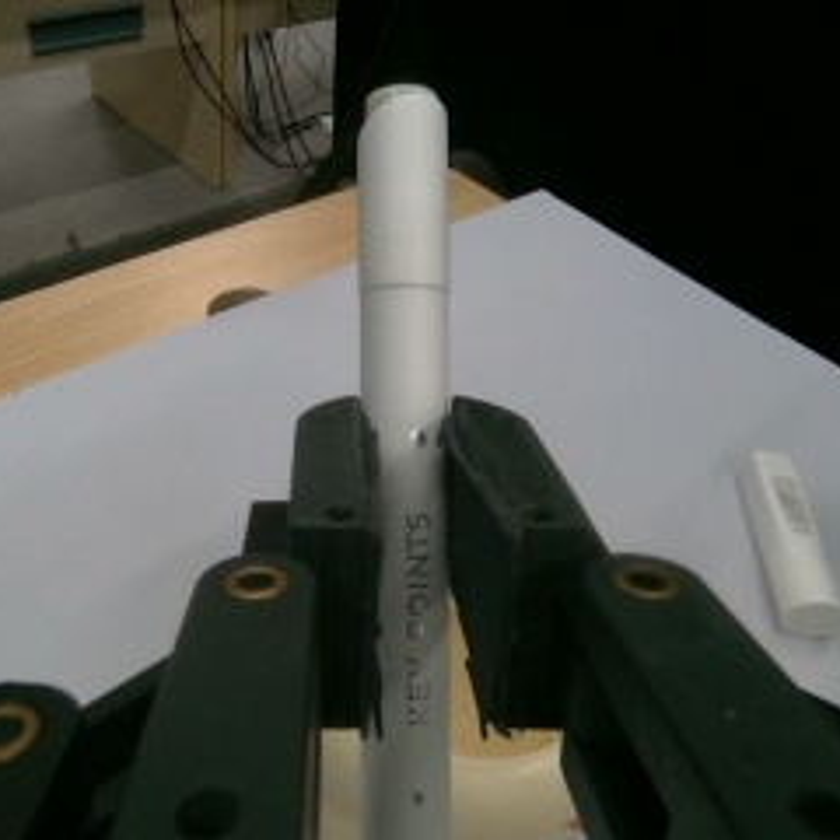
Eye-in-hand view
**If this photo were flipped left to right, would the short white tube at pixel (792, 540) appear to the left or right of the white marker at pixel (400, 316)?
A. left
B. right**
A

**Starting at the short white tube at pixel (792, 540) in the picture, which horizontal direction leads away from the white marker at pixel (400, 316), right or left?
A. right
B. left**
A

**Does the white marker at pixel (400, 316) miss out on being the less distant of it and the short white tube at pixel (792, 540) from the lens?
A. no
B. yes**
A

